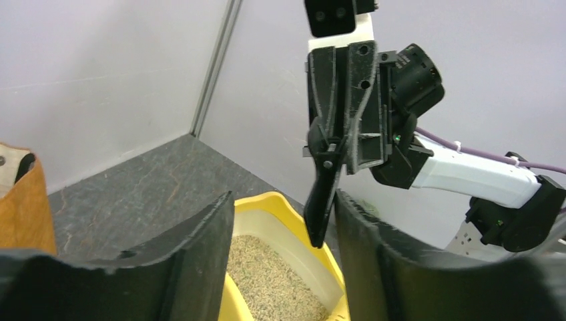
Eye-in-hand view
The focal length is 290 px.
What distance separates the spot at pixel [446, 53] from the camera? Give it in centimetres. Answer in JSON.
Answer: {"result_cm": 66.3}
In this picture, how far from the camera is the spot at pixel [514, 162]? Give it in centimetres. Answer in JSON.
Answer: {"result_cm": 41.4}
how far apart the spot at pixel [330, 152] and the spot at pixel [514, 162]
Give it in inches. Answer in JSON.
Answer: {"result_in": 15.8}
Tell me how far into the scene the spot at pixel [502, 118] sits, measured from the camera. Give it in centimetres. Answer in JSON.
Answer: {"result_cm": 67.3}
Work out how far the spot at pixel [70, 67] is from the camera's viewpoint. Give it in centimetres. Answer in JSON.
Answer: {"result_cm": 49.7}
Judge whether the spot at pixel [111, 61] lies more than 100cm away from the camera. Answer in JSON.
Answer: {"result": false}
